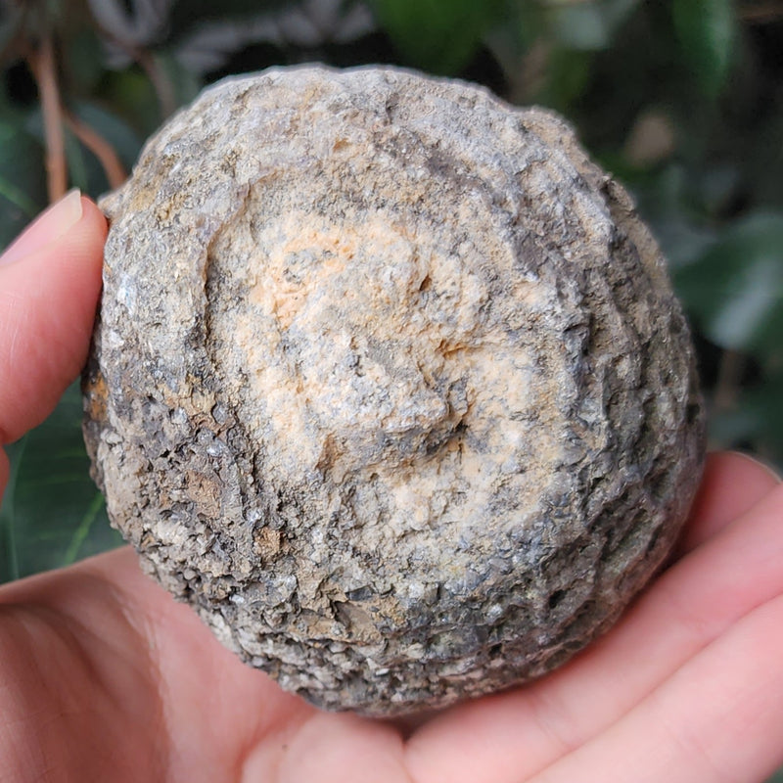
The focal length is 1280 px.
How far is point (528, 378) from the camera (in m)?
0.167
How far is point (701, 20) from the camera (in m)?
0.217
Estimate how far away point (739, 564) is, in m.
0.194
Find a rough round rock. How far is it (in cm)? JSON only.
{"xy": [389, 386], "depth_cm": 16.4}
